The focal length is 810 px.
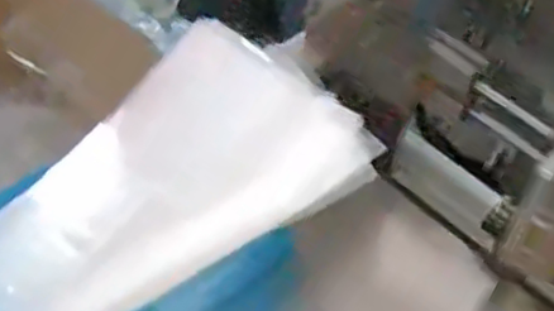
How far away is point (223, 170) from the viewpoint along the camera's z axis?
1.645 feet

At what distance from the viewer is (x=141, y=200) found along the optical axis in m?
0.499

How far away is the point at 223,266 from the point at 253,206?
0.234ft

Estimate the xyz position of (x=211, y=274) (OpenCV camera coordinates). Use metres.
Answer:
(-0.043, 0.078, 0.535)

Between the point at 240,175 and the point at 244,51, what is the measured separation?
0.291ft

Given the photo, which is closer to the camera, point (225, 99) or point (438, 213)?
point (225, 99)

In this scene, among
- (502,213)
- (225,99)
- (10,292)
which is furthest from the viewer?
(502,213)

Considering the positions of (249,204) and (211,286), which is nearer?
(249,204)

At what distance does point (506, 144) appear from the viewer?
1.918 feet

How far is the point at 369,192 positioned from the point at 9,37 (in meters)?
0.487

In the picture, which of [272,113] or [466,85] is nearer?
[272,113]

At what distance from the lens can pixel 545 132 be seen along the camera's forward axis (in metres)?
0.580

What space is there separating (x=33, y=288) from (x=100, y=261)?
0.048 metres

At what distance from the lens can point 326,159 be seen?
0.489 meters

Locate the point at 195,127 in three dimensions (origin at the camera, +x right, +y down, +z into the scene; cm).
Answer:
(-5.2, -1.8, 52.2)

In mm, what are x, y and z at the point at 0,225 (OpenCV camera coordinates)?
(-166, 42, 496)

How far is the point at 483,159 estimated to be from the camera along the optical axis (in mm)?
589

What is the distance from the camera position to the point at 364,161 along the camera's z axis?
48.5 centimetres

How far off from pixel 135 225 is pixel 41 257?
0.061 meters

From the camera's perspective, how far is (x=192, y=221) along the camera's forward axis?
1.581 ft

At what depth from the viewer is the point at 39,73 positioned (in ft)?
3.084

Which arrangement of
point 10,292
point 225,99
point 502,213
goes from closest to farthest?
point 10,292, point 225,99, point 502,213

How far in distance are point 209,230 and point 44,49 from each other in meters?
0.531
